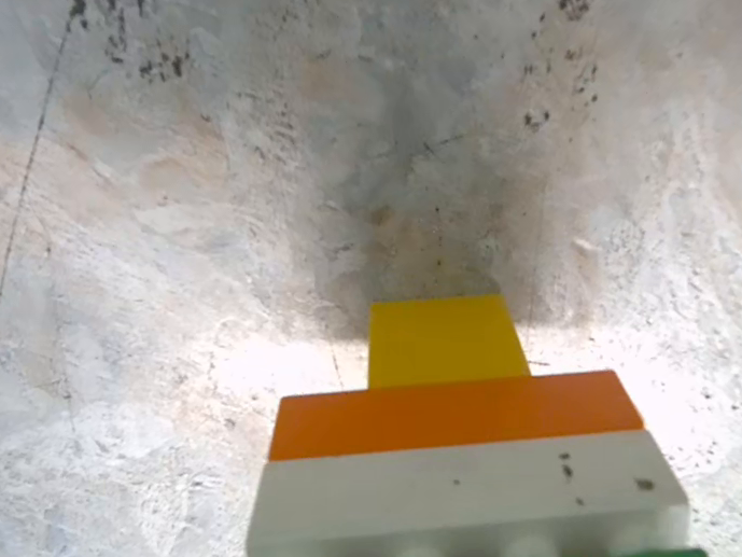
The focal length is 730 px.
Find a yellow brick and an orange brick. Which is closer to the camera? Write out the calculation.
Yellow brick: at (437, 340), depth ≈ 15.5 cm
Orange brick: at (366, 421), depth ≈ 12.5 cm
Compare the depths: 12.5 < 15.5
Answer: orange brick
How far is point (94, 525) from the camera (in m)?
0.186
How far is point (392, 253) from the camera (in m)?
0.167
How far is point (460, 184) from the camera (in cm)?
16.2
